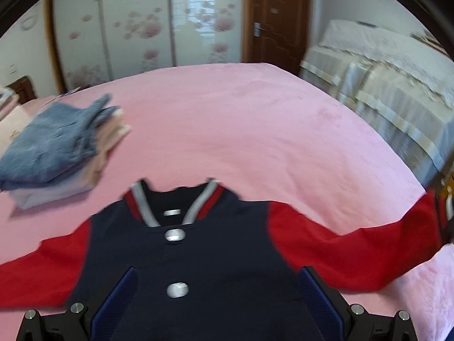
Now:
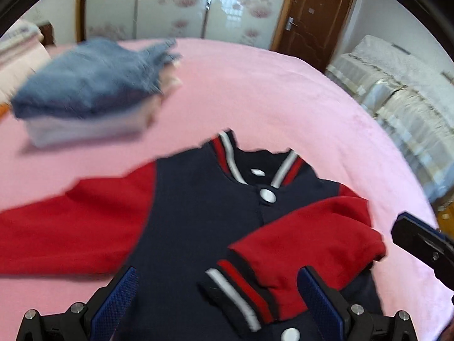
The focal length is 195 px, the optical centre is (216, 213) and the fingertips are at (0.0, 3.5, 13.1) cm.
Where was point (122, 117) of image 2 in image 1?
[71, 182]
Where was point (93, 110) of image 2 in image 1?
[48, 180]
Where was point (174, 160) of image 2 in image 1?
[101, 215]
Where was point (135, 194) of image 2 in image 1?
[76, 248]
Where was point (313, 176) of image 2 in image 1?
[234, 202]
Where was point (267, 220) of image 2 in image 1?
[170, 259]
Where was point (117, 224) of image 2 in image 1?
[66, 272]
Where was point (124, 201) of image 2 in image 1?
[69, 254]
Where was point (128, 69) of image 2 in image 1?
[66, 140]
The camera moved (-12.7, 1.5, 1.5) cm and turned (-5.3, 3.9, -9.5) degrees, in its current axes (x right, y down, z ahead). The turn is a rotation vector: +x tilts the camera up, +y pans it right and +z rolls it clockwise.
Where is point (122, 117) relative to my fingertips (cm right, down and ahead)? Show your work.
Match in image 1: (71, 182)
Lens distortion: too large to triangulate
Estimated depth ≈ 23.3 cm
Right of the camera ≈ -13.6 cm
Down from the camera ≈ -13.8 cm
From the fingertips = (right, down, depth) - fingertips = (-13.6, -13.8, 23.3) - (0.0, 3.5, 13.1) = (-13.6, -17.3, 10.2) cm
Between the fingers? no
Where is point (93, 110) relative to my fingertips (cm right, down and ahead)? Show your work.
Match in image 1: (48, 180)
Lens distortion: too large to triangulate
Estimated depth ≈ 20.7 cm
Right of the camera ≈ -17.4 cm
Down from the camera ≈ -14.6 cm
From the fingertips = (right, down, depth) - fingertips = (-17.4, -14.6, 20.7) - (0.0, 3.5, 13.1) = (-17.4, -18.1, 7.6) cm
Between the fingers? no
